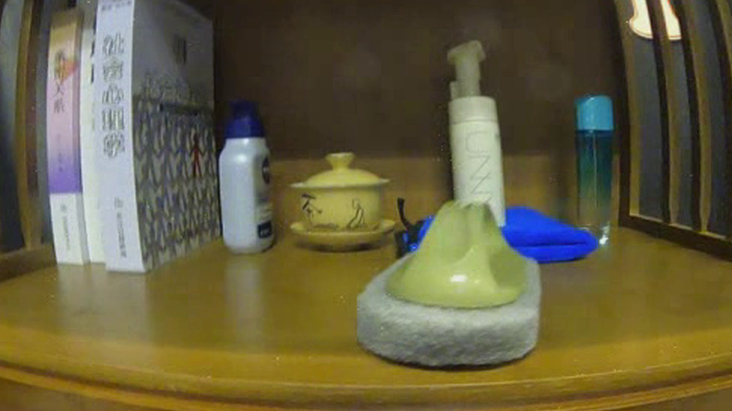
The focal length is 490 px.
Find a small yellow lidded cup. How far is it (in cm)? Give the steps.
Pixel: (341, 194)
Opposite edges: (294, 201), (386, 201)
Apparent size = 386 - 294 = 92 px
Real size ≈ 7.5 cm
Depth = focal length × real size / apparent size = 490 × 7.5 / 92 = 39.9 cm
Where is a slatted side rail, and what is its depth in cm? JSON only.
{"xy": [693, 104], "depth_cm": 30.2}
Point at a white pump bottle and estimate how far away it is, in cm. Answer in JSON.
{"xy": [475, 142], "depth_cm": 40.8}
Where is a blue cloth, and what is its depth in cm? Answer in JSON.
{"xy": [550, 234], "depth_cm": 33.6}
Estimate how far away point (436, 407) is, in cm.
14.8
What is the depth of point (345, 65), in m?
0.490
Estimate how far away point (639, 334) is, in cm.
17.3
